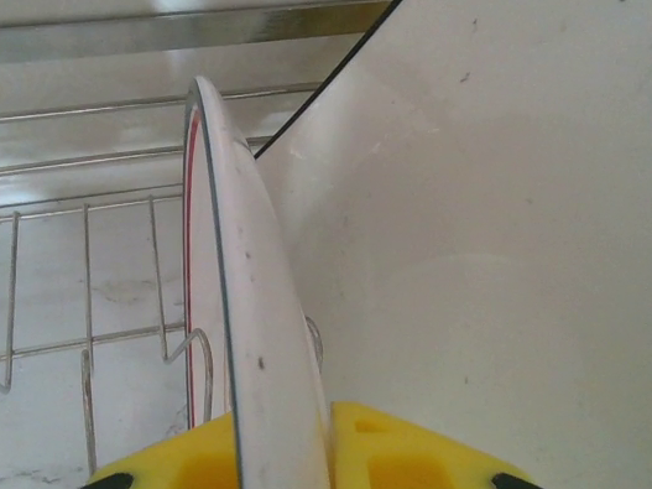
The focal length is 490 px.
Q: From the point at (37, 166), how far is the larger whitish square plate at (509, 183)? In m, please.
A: roughly 0.190 meters
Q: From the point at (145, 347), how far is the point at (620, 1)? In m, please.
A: roughly 0.213 meters
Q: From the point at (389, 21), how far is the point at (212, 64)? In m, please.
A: roughly 0.072 meters
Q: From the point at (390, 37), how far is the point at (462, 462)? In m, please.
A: roughly 0.111 meters
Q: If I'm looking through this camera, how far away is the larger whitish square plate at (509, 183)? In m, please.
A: roughly 0.108 meters
